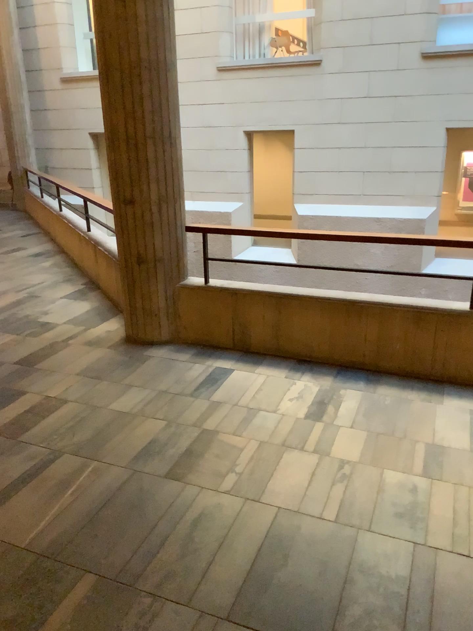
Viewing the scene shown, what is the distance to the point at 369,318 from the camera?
354 cm

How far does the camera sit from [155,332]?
4.09 m

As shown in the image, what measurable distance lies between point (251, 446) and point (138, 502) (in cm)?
68

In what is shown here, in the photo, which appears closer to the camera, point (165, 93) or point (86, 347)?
point (165, 93)

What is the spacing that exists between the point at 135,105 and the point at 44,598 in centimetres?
293

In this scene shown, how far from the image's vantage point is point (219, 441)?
283cm

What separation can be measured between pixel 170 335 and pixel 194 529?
2085 millimetres

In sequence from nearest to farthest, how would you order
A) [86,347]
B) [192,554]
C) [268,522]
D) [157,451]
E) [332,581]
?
[332,581]
[192,554]
[268,522]
[157,451]
[86,347]

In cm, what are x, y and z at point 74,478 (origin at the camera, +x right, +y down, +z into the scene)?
(-78, 82, 254)

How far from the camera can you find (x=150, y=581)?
1943mm

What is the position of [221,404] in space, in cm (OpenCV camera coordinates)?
(-8, 59, 320)

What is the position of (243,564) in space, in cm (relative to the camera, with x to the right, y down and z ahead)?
(3, 99, 202)

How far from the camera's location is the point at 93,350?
401 cm

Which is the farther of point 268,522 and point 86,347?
point 86,347

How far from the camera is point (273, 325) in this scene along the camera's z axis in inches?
150

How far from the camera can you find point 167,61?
3494 millimetres

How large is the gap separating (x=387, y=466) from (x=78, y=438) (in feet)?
5.34

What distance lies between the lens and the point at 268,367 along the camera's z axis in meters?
3.69

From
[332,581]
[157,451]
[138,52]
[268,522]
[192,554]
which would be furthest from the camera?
[138,52]

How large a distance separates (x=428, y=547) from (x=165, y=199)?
2.75 metres

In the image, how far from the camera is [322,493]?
2.40m

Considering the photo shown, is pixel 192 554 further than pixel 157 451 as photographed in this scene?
No

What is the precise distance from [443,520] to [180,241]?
258 centimetres
